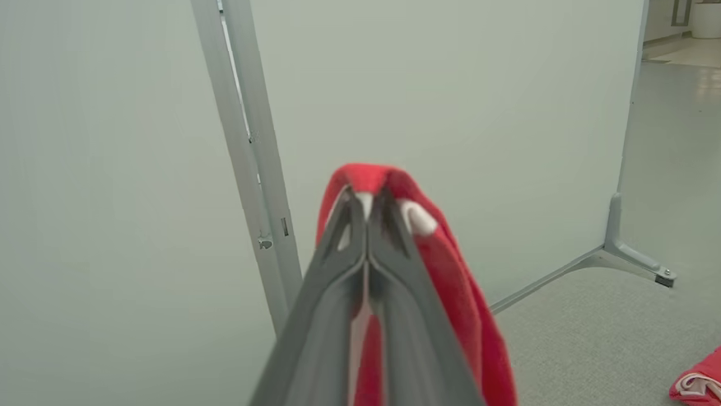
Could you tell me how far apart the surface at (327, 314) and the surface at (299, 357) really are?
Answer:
about 0.4 inches
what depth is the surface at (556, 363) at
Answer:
about 20.4 inches
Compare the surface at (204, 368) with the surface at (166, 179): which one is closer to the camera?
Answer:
the surface at (166, 179)
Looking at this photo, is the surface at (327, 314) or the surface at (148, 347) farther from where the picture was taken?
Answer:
the surface at (148, 347)
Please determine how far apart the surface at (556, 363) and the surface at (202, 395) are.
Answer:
about 22.4 inches
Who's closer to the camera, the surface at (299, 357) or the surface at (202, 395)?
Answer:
the surface at (299, 357)
